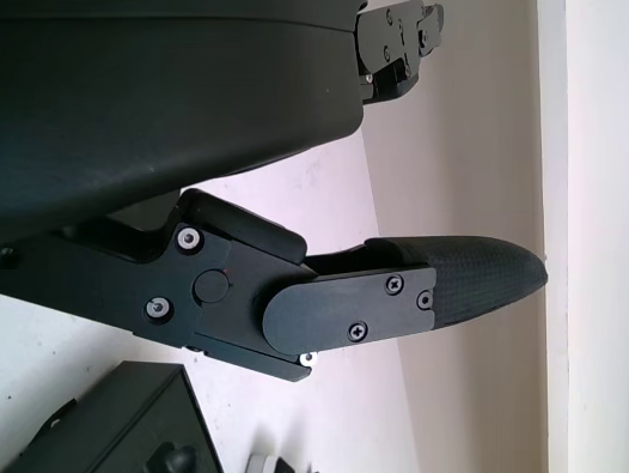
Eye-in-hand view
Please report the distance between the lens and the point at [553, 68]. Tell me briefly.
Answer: The estimated depth of the point at [553, 68] from the camera is 0.482 m.
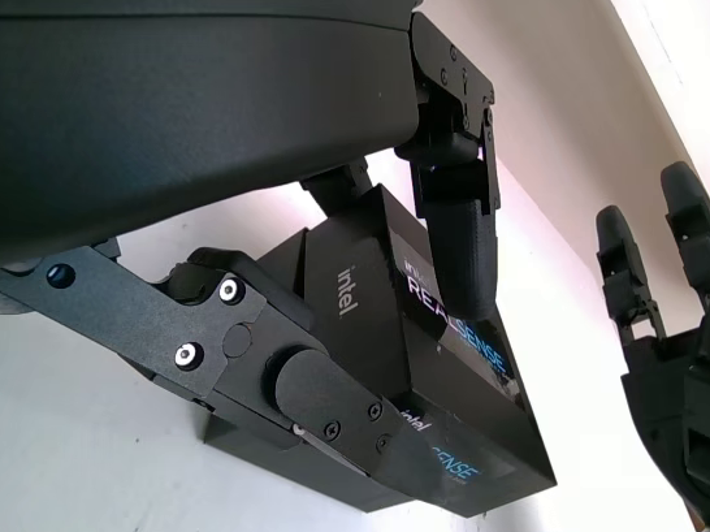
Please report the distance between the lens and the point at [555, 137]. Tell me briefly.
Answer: The estimated depth of the point at [555, 137] from the camera is 0.691 m.
